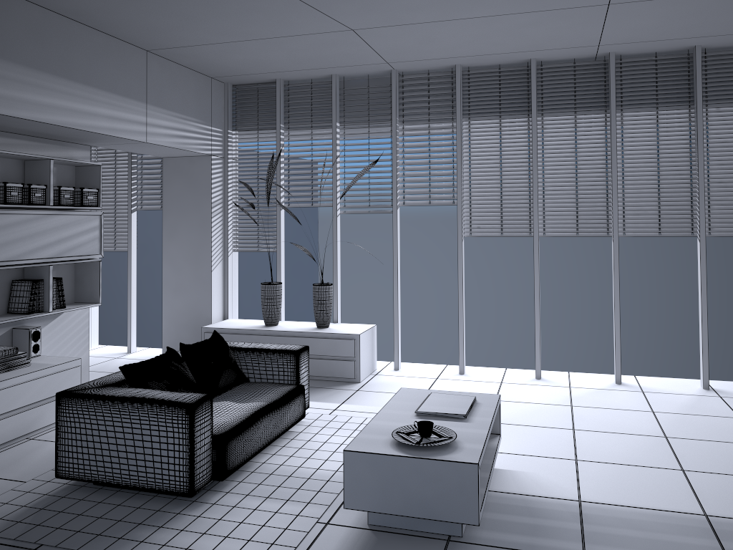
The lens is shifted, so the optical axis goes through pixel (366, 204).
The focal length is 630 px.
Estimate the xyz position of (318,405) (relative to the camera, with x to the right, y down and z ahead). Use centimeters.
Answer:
(-39, 164, 515)

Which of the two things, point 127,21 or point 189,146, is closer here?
point 127,21

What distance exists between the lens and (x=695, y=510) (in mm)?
3239

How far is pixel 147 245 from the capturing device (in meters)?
13.4

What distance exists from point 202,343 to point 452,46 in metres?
3.29

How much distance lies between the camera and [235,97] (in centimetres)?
725

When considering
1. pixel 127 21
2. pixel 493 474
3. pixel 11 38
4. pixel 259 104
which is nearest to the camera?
pixel 493 474

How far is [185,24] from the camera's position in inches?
195

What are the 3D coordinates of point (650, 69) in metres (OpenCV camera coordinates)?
(2.65, -1.26, 5.88)

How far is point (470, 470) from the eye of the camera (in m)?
2.88

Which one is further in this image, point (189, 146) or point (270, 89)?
point (270, 89)

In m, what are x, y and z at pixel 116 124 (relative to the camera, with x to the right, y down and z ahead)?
(-2.09, -0.67, 5.28)

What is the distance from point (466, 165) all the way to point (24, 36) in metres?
3.97

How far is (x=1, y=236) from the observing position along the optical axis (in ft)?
14.9

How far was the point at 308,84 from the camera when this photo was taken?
6.84 metres

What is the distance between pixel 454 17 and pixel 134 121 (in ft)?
9.41

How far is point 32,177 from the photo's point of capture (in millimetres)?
5055

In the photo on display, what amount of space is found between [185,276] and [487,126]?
355 cm

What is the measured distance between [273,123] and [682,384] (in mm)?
4808

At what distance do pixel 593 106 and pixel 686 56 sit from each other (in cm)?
90

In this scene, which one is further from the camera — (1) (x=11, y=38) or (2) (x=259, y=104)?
(2) (x=259, y=104)

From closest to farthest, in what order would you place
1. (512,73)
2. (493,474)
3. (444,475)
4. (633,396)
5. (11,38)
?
(444,475) → (493,474) → (11,38) → (633,396) → (512,73)

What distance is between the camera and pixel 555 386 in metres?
5.70
